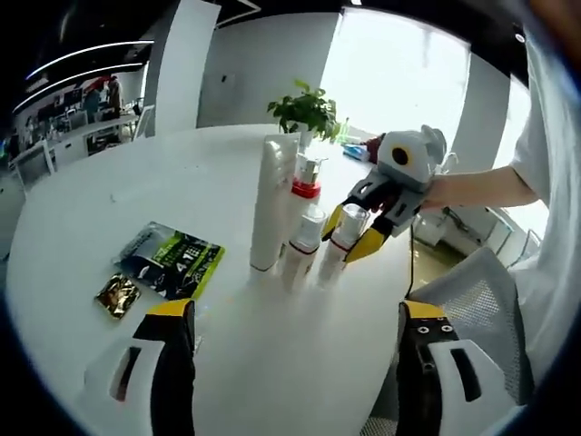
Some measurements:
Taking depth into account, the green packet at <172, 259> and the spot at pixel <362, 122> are 243.1 centimetres apart.
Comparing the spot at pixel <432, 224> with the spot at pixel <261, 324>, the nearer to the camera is the spot at pixel <261, 324>.
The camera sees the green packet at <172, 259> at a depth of 23.3 centimetres.
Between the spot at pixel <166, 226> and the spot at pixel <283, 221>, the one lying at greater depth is the spot at pixel <166, 226>.
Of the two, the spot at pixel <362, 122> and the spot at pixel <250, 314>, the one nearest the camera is the spot at pixel <250, 314>.
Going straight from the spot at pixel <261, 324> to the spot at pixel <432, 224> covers 220.4 centimetres.
